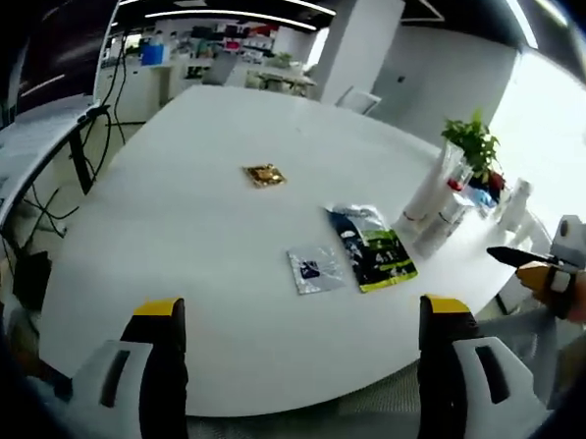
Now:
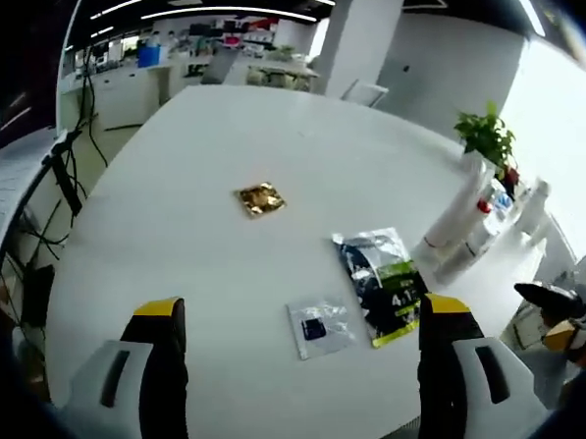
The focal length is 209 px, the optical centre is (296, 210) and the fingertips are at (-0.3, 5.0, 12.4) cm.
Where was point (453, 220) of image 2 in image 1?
[427, 195]
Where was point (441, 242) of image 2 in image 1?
[418, 215]
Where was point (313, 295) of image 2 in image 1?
[309, 244]
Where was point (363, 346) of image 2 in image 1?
[353, 289]
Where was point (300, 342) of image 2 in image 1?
[298, 279]
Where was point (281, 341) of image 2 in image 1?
[281, 278]
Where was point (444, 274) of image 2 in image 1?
[422, 241]
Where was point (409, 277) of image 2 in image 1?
[391, 242]
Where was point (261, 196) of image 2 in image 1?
[265, 173]
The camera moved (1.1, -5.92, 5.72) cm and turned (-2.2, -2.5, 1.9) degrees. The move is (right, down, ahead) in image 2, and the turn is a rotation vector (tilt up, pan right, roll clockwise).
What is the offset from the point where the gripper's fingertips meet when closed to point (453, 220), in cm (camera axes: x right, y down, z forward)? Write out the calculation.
Same point in image 1: (427, 195)
Lens distortion: too large to triangulate
Depth by eye ≈ 22.8 cm
Right of the camera ≈ 21.9 cm
Down from the camera ≈ 1.3 cm
From the fingertips = (right, down, depth) − fingertips = (21.9, 1.3, 22.8) − (-0.3, 5.0, 12.4) = (22.2, -3.7, 10.4) cm
Between the fingers? no
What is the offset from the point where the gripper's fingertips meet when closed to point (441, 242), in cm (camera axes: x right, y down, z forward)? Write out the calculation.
Same point in image 1: (418, 215)
Lens distortion: too large to triangulate
Depth by eye ≈ 25.7 cm
Right of the camera ≈ 22.0 cm
Down from the camera ≈ 4.7 cm
From the fingertips = (right, down, depth) − fingertips = (22.0, 4.7, 25.7) − (-0.3, 5.0, 12.4) = (22.3, -0.3, 13.3) cm
Between the fingers? no
